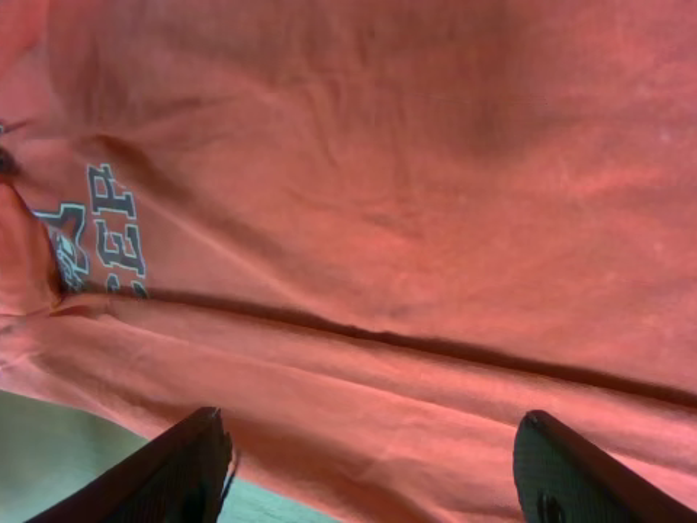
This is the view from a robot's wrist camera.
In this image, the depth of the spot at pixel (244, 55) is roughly 0.227 meters.
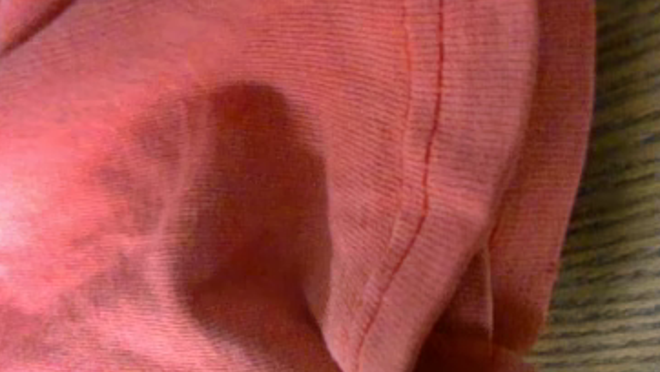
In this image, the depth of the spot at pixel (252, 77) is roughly 0.105 meters.
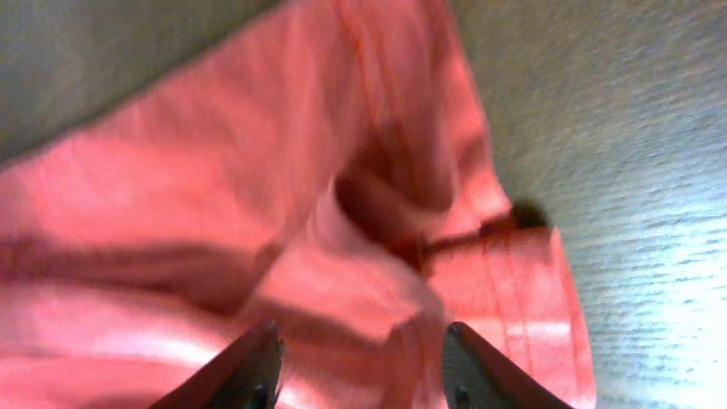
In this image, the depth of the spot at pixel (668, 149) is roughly 0.088 meters.
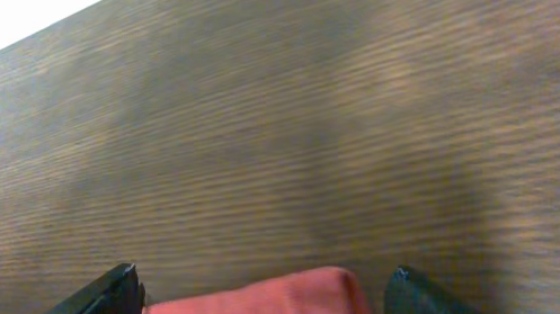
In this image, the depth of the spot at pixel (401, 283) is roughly 0.088 meters.
